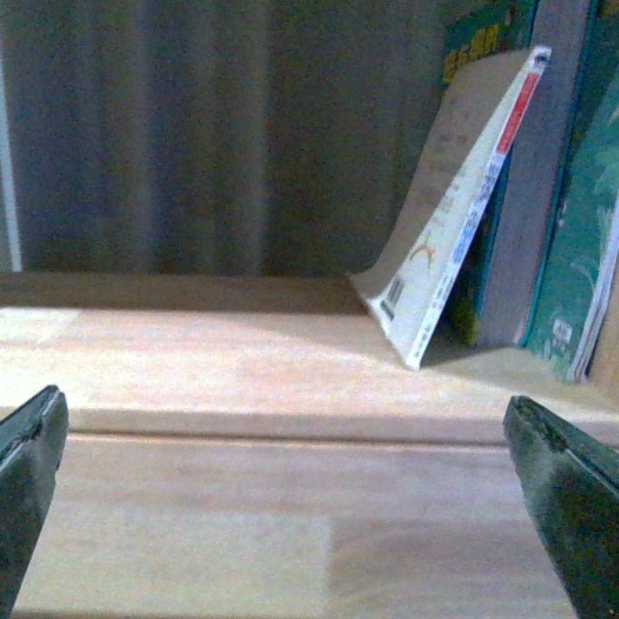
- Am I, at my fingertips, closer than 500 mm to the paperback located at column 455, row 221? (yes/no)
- yes
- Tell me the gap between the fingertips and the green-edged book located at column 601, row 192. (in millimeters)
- roughly 320 mm
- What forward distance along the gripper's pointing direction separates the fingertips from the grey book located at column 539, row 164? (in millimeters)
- Estimated 285 mm.
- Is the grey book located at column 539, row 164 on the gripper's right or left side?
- Right, no doubt.
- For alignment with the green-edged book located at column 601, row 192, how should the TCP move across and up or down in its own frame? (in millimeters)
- Go 212 mm right and 41 mm down.
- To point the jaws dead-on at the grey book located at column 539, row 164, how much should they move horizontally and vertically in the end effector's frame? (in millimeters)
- It's 197 mm right and 39 mm down in the gripper's frame.
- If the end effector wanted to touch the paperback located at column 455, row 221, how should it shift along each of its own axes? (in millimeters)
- Measured from the fingertips in the end effector's frame, the paperback located at column 455, row 221 lies 135 mm right, 67 mm down and 254 mm forward.
